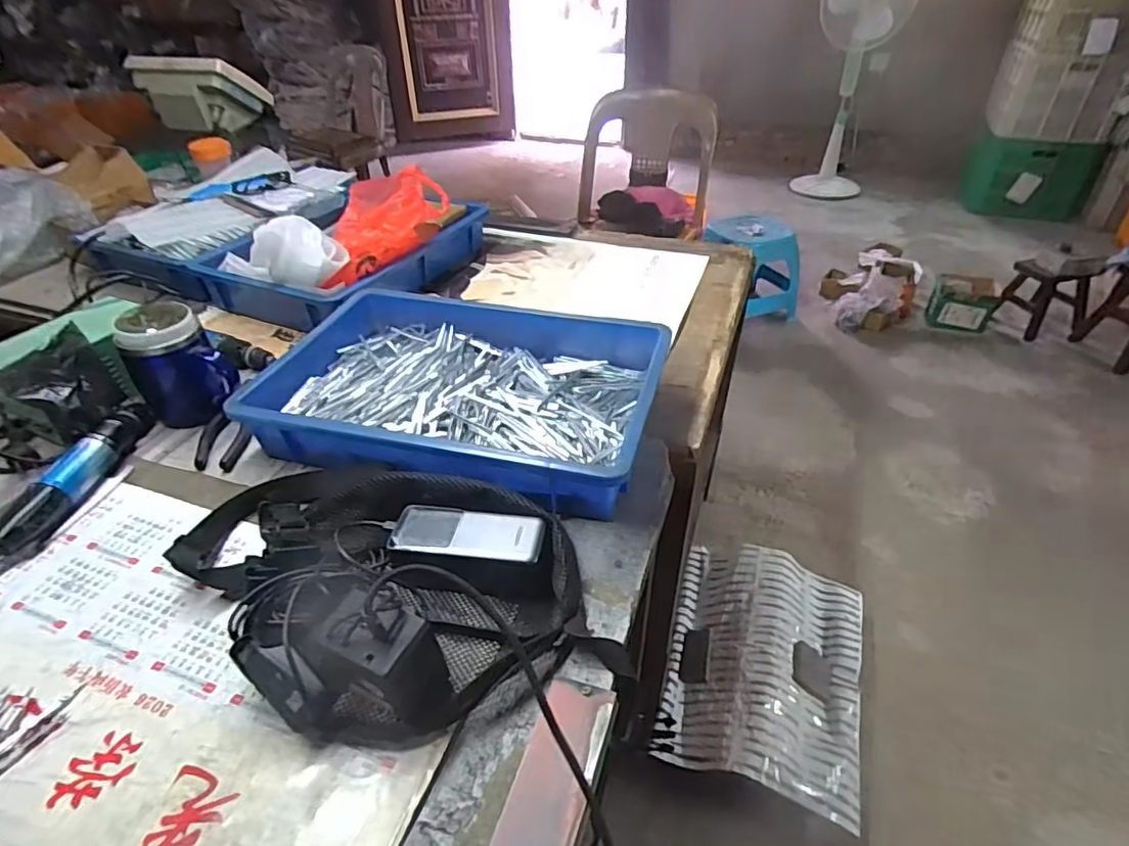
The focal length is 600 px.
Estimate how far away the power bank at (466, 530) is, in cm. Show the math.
Opposite edges: (394, 528), (541, 542)
Physical span ≈ 13.0 cm
Span in the image = √((541 − 394)² + (542 − 528)²) = 148 px
Depth = focal length × physical span ÷ span in the image = 600 × 13.0 ÷ 148 = 52.7 cm
